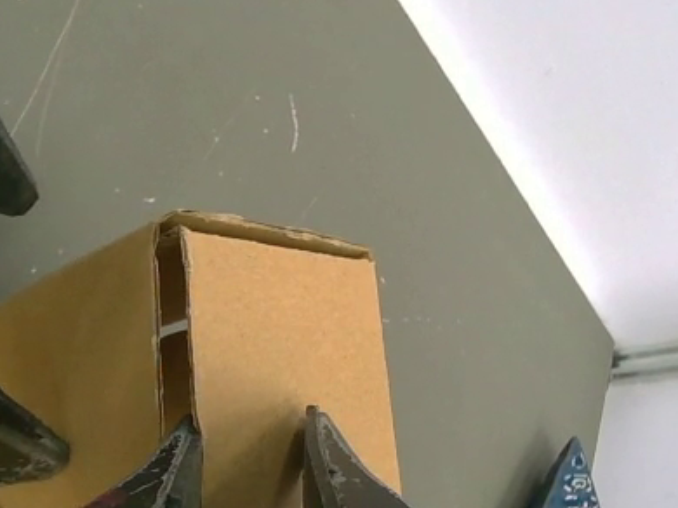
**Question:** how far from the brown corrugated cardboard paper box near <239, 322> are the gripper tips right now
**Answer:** 23mm, roughly.

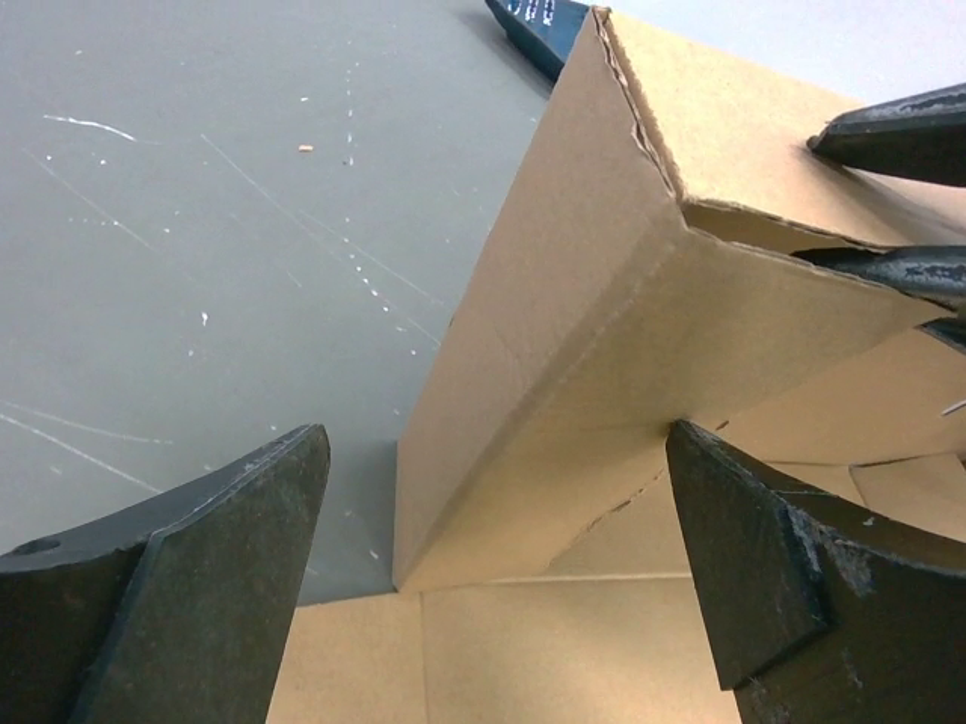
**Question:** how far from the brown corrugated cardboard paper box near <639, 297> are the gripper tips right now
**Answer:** 67mm, roughly.

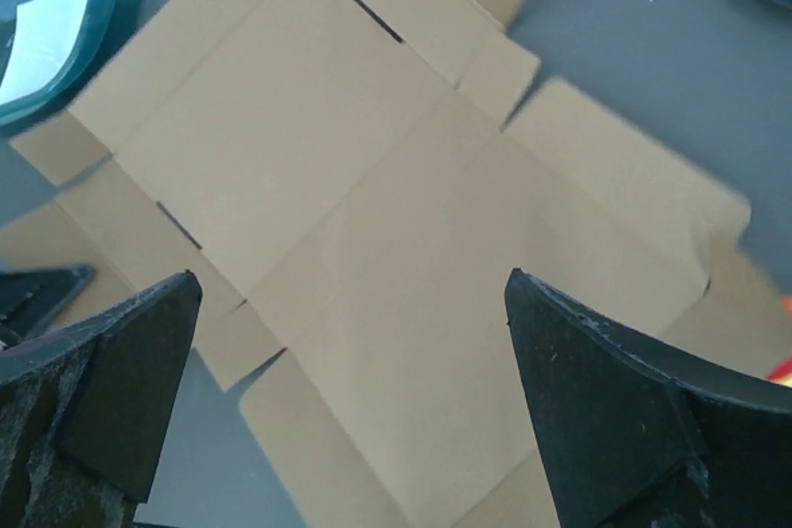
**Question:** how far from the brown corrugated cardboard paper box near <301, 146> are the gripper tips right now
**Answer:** 328mm, roughly.

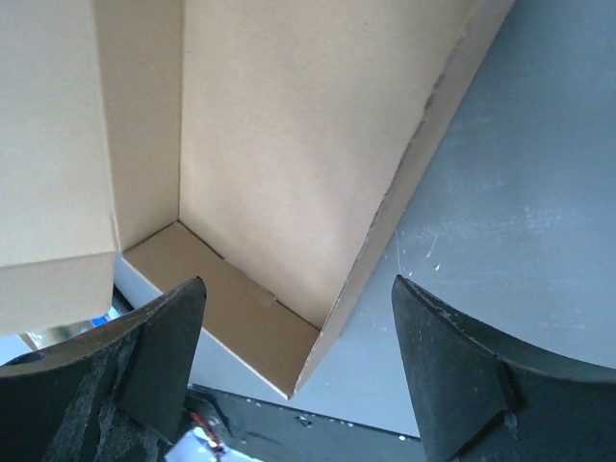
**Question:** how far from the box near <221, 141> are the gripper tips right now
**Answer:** 159mm, roughly.

